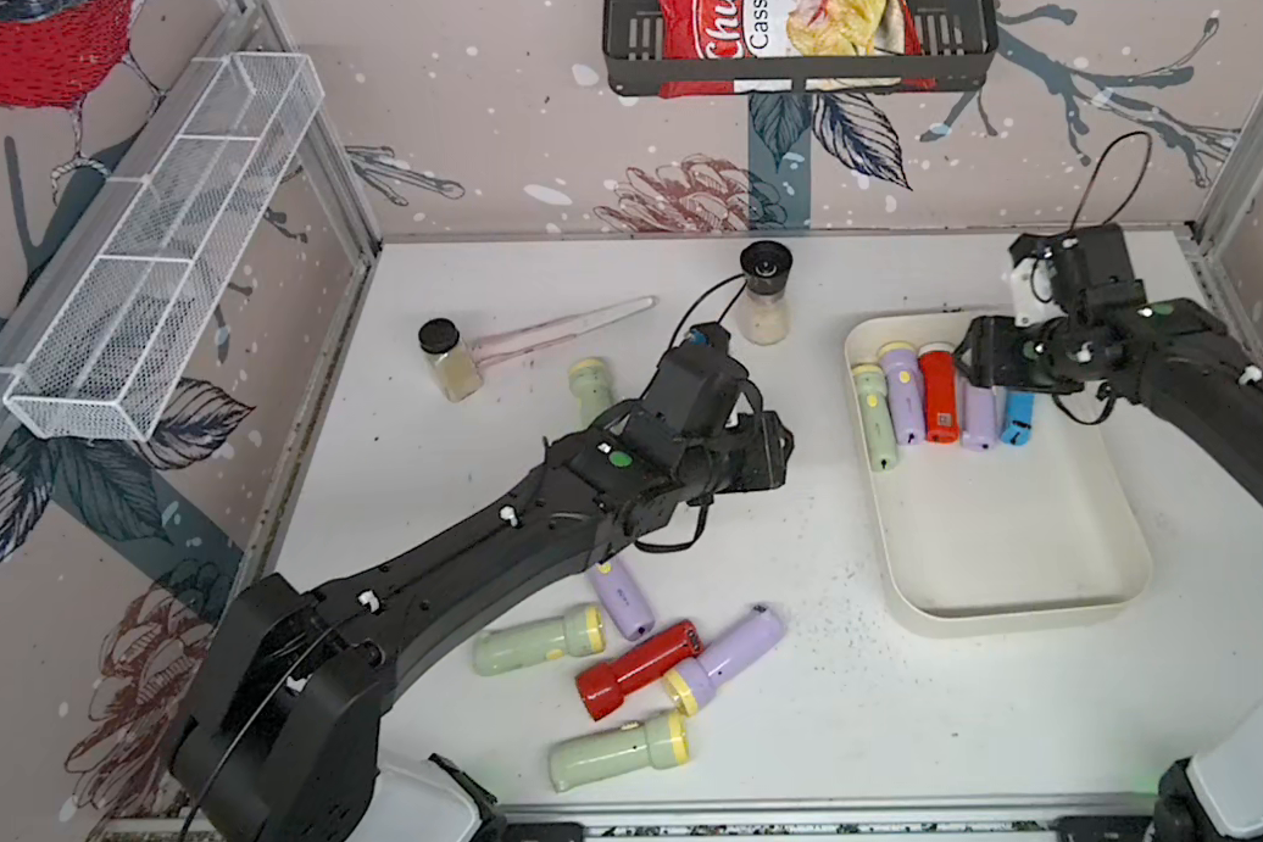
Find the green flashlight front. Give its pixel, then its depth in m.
(662, 740), 0.781 m
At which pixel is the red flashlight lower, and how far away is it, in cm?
(605, 687), 81.3 cm
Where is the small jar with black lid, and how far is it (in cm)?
(461, 378), 104.6 cm
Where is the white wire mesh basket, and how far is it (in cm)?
(109, 355), 71.8 cm
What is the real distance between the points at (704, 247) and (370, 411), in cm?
48.4
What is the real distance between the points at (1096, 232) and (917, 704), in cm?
47.2
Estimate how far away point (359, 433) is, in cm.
104.5
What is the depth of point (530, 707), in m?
0.84
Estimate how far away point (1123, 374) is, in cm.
64.5
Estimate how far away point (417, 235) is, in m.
1.27
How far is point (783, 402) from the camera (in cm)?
104.8
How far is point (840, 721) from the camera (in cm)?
83.3
